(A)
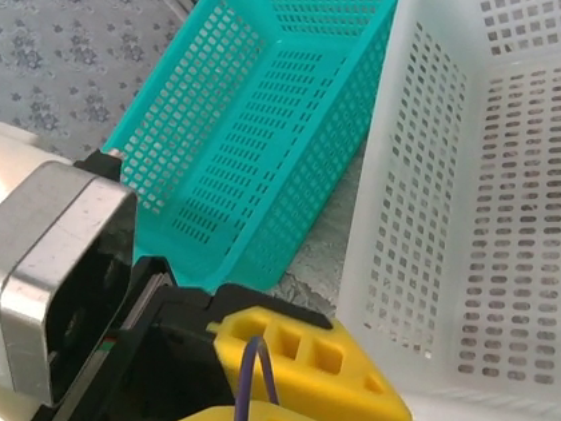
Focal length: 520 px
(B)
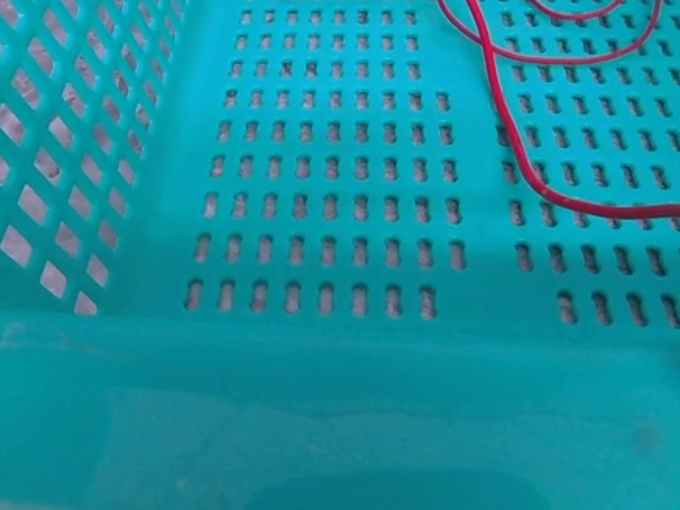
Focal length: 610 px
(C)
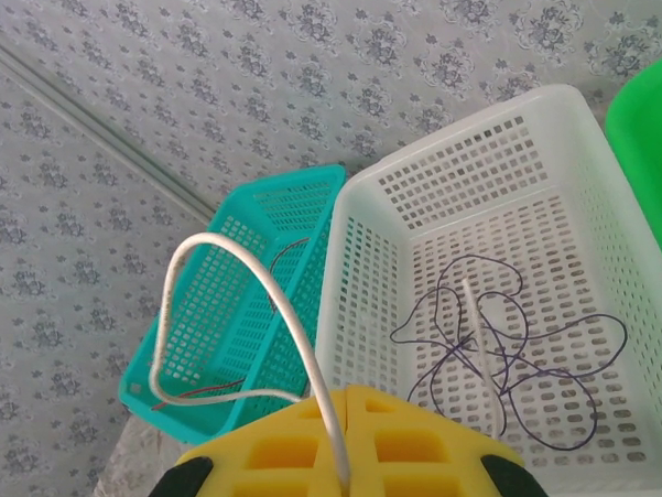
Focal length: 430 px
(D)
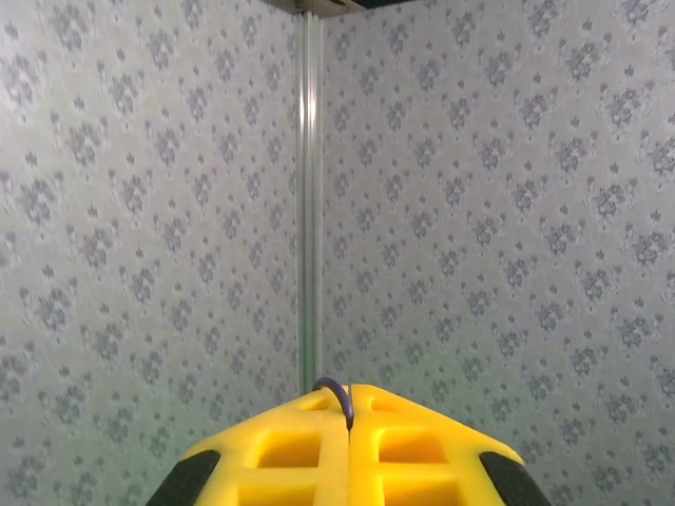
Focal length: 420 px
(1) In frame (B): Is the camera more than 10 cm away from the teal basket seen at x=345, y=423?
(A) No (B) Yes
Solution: (A) No
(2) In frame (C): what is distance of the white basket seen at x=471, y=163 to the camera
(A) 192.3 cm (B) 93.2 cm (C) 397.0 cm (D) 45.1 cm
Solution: (D) 45.1 cm
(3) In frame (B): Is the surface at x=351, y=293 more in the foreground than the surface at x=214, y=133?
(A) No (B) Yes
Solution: (B) Yes
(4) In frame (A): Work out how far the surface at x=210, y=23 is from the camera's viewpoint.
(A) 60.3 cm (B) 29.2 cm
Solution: (A) 60.3 cm
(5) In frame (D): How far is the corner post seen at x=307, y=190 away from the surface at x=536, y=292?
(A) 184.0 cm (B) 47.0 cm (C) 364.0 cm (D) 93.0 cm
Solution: (B) 47.0 cm
